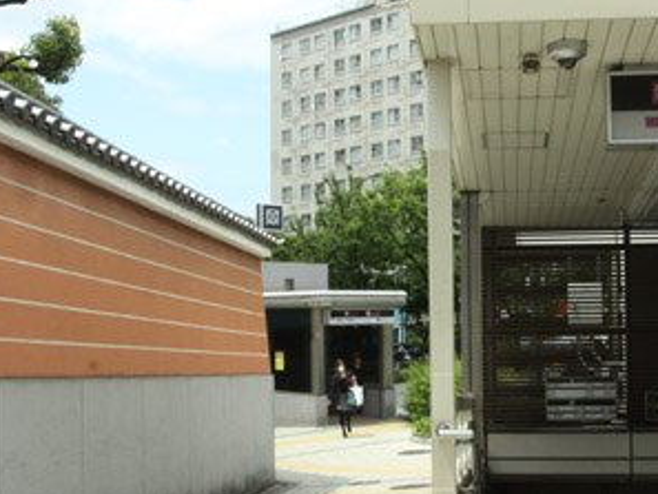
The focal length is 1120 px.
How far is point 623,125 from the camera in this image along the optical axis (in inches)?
260

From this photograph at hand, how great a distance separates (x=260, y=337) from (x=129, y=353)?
19.2 ft

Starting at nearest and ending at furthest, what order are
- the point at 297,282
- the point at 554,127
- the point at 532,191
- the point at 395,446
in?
the point at 554,127 < the point at 532,191 < the point at 395,446 < the point at 297,282

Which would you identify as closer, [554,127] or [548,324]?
[554,127]

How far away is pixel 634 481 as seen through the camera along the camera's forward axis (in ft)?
36.3

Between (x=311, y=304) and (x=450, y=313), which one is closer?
(x=450, y=313)

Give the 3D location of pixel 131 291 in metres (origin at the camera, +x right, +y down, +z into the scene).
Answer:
(-1.84, 0.42, 10.81)

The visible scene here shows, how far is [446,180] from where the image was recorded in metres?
6.46

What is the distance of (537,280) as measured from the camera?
11389 mm

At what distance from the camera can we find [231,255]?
1496cm

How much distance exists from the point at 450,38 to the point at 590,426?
592 centimetres

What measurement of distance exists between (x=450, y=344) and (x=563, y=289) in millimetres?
5200

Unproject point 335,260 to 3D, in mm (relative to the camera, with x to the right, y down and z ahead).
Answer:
(281, 516, 43593)

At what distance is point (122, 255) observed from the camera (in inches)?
417

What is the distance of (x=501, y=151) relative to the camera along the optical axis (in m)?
8.96

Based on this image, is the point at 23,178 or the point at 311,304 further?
the point at 311,304

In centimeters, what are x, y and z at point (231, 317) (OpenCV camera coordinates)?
(-125, 92, 1479)

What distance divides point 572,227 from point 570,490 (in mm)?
3036

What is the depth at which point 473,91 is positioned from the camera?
7.39 meters

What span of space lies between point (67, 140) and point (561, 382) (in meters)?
5.34

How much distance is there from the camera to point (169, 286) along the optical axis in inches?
474

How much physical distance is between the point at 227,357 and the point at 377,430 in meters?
12.4

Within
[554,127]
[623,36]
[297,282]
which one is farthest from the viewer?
[297,282]
